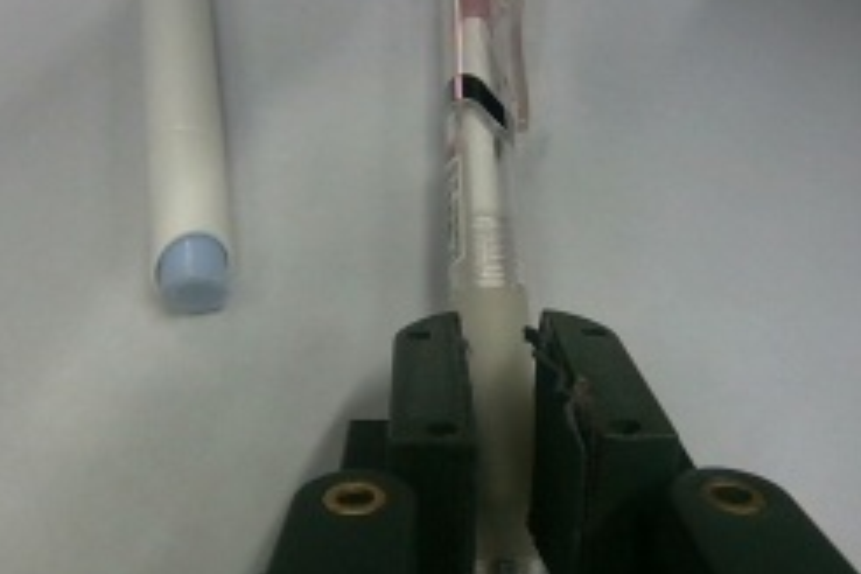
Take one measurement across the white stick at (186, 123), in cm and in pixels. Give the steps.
True size ≈ 1.2 cm
Edges: (149, 125), (223, 122)
Apparent size = √((223 - 149)² + (125 - 122)²) = 74 px
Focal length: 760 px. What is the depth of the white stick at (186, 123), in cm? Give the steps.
Distance from the camera = focal length × true size / apparent size = 760 × 1.2 / 74 = 12.3 cm
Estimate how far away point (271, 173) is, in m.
0.14
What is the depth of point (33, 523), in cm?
10.7
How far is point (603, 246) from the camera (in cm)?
13.0
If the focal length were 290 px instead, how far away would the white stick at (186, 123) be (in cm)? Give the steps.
Distance from the camera = focal length × true size / apparent size = 290 × 1.2 / 74 = 4.7 cm
